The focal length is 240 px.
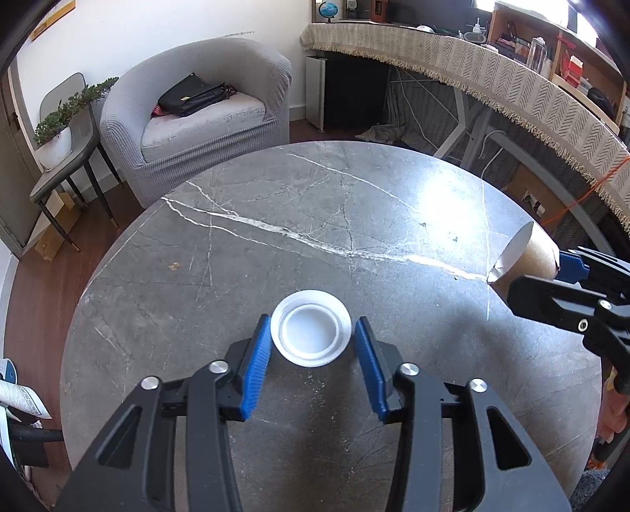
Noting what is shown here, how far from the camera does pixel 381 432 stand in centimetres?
9.5

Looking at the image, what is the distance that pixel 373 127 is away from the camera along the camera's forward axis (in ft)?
4.45

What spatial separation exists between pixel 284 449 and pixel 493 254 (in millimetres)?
203

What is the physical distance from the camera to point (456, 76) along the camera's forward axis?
49.9 cm

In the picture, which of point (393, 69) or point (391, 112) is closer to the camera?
point (393, 69)

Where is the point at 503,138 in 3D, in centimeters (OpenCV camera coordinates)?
(76.7, -49.6, 65.2)

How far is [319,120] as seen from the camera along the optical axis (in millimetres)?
1296

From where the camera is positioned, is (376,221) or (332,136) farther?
(332,136)

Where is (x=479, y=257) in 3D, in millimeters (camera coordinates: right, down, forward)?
(131, -3, 157)

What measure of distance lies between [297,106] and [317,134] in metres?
0.29

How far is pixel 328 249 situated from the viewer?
6.30 inches

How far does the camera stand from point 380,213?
0.594ft

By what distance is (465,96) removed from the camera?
2.142ft

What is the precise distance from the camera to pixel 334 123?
131.0 centimetres

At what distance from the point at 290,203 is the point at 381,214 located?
2.81 inches

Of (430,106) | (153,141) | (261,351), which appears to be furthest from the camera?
(430,106)

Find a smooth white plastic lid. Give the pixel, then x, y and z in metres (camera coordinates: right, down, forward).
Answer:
(311, 332), at (-0.001, 0.037, 0.121)

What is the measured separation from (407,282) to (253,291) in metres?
0.10
